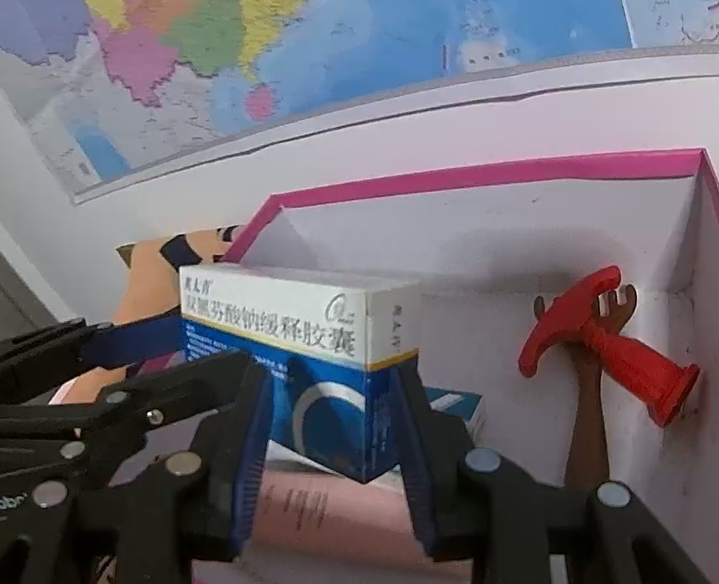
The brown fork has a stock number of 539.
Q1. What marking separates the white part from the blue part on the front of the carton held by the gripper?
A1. A thin yellow stripe runs between the white and blue parts.

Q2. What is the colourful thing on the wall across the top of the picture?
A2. It is a map.

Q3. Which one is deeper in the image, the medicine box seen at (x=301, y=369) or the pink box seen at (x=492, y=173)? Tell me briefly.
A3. Looks like the pink box.

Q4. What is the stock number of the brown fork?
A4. 539

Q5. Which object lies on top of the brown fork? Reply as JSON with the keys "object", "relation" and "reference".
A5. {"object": "red toy hammer", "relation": "on top of", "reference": "brown fork"}

